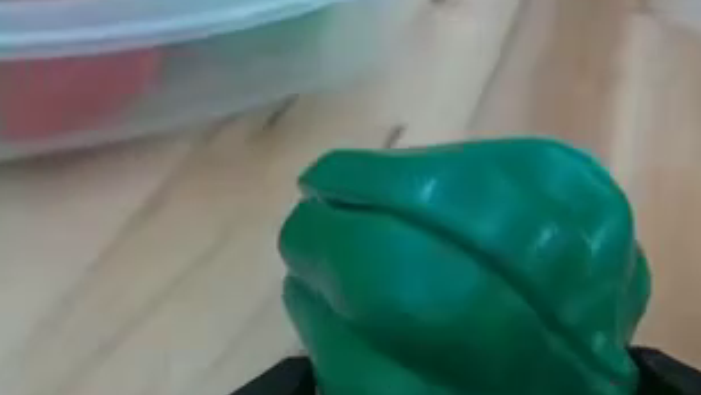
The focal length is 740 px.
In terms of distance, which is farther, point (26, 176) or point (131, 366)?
point (26, 176)

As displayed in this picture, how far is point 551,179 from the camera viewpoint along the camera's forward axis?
9.0 centimetres

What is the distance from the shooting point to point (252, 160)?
0.160 metres

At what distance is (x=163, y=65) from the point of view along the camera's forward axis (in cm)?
14.3

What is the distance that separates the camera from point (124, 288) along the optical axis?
13.0 cm

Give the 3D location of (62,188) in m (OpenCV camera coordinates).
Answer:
(-0.056, -0.002, 0.148)

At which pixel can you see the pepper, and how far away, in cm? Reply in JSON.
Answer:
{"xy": [464, 316], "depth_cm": 8.3}

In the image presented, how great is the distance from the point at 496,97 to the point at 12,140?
11.2 cm

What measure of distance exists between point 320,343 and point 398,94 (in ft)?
0.335

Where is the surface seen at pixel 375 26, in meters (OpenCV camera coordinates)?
(0.007, -0.047, 0.211)

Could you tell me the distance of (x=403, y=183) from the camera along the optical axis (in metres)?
0.092

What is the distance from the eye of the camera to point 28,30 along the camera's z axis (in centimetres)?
11.7

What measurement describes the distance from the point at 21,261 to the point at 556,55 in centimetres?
14.9

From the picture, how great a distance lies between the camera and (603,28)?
228 millimetres

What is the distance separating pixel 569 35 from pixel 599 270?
0.494ft

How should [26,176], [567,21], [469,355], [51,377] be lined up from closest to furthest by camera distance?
[469,355] < [51,377] < [26,176] < [567,21]

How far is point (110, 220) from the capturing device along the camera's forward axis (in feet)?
0.466

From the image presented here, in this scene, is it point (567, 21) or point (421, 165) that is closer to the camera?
point (421, 165)
